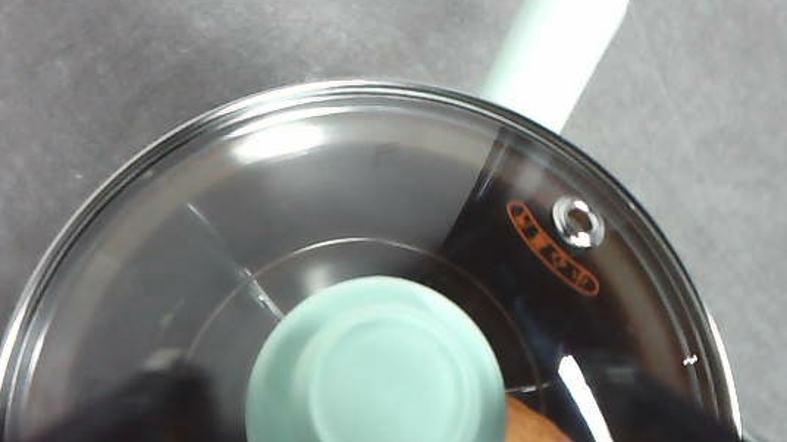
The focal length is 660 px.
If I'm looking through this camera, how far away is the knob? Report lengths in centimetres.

10.3 centimetres

